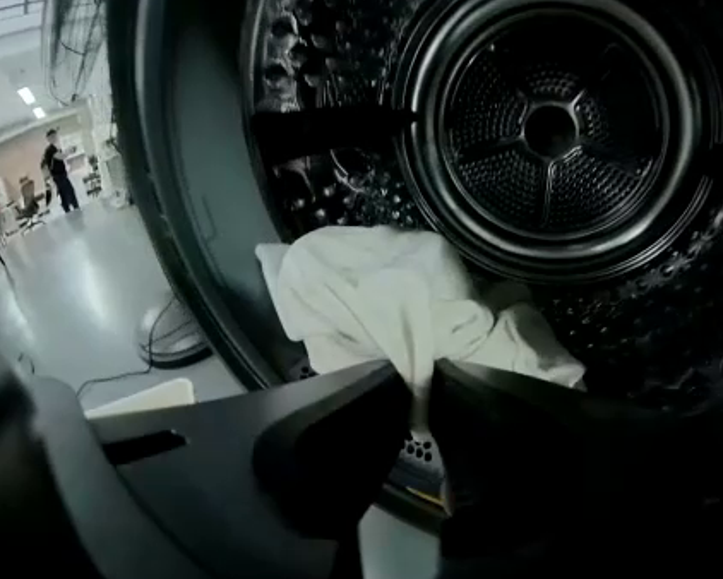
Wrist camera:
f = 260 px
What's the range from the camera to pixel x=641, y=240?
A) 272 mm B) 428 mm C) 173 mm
A)

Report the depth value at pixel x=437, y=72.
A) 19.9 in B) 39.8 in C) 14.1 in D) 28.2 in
C)

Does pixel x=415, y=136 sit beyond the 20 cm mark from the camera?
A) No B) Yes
B)

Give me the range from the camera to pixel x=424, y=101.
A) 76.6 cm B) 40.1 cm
B)

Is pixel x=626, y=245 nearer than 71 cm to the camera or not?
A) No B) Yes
B)

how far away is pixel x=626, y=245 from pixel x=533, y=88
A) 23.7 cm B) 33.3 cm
B)

